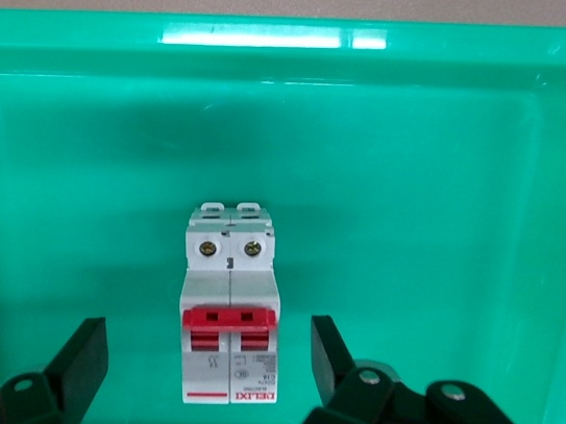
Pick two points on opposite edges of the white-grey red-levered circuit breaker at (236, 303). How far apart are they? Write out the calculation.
Real size ~ 3.5 cm
Edge pixels: (180, 303), (279, 303)
Size in pixels = 279 - 180 = 99 px
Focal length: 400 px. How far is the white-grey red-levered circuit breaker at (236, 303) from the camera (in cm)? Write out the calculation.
Distance = focal length * real size / size in pixels = 400 * 3.5 / 99 = 14.1 cm
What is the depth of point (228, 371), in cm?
14.7
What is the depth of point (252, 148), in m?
0.195
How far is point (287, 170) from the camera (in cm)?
19.7
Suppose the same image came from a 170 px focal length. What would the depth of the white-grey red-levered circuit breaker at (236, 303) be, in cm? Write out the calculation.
Distance = focal length * real size / size in pixels = 170 * 3.5 / 99 = 6.0 cm
